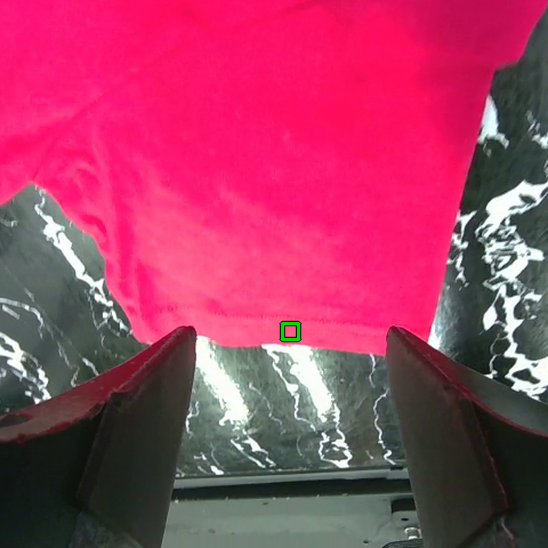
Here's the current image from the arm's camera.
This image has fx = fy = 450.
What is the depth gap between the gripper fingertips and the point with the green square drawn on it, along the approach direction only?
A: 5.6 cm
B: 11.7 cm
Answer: A: 5.6 cm
